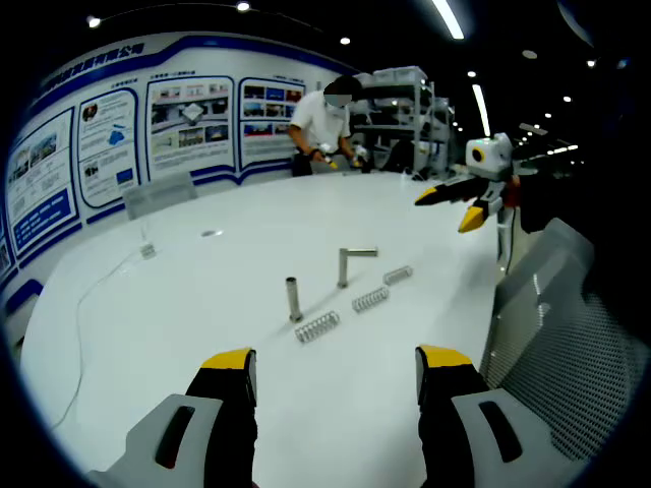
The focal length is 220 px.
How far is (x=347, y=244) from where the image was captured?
436 mm

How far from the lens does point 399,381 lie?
17.1cm

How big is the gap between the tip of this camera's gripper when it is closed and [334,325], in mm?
130

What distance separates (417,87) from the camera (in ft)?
5.414

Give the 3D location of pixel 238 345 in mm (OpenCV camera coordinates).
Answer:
(-103, 106, 207)

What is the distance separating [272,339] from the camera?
220 millimetres

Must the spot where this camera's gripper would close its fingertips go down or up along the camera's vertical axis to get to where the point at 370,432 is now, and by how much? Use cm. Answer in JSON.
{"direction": "down", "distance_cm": 9.0}

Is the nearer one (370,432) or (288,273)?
(370,432)

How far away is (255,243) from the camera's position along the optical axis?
1.442 feet

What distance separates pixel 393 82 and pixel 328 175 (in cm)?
158.5

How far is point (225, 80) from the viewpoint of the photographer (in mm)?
1487

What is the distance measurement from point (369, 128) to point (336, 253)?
232.4cm

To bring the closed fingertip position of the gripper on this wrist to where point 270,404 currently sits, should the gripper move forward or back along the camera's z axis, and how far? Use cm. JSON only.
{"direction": "forward", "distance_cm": 3.3}

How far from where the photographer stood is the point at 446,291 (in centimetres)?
29.5

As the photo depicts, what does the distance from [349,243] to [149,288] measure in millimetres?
403

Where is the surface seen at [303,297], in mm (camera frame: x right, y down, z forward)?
(-38, 65, 287)

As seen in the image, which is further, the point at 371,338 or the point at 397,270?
the point at 397,270

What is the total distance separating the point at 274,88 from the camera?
6.313 feet

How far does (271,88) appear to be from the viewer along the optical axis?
1897mm

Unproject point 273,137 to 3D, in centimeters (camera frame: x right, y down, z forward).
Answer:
(-68.1, -130.9, 221.5)

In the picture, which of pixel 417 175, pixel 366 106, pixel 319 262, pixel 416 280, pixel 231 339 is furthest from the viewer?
pixel 366 106

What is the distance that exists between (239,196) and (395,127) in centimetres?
191.9

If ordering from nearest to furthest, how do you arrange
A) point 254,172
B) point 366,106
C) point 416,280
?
point 416,280 → point 254,172 → point 366,106

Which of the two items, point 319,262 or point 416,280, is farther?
point 319,262

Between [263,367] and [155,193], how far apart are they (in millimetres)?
1060

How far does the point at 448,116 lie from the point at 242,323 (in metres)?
4.038

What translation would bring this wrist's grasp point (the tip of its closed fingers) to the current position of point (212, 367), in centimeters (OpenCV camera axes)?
(-5.8, -0.4, -3.8)
